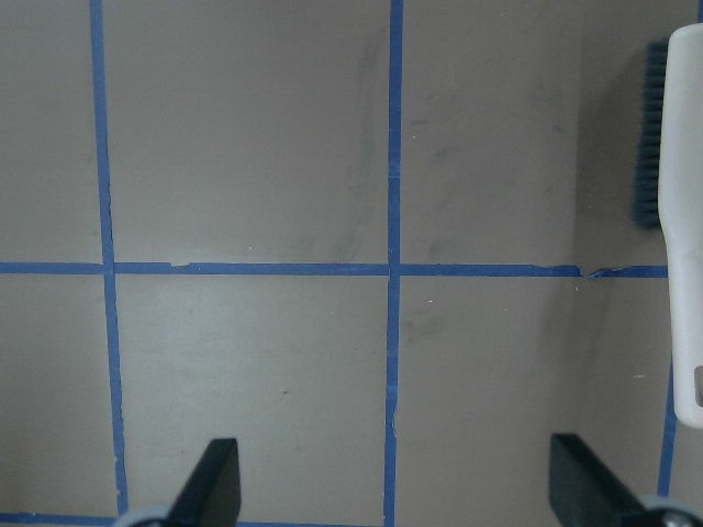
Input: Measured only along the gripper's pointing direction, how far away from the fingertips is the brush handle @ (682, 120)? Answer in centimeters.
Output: 20 cm
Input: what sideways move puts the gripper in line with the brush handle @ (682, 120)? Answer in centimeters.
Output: 22 cm to the right
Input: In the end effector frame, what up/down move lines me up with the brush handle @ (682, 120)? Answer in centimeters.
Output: 14 cm up
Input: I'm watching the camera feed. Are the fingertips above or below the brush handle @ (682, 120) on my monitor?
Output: below
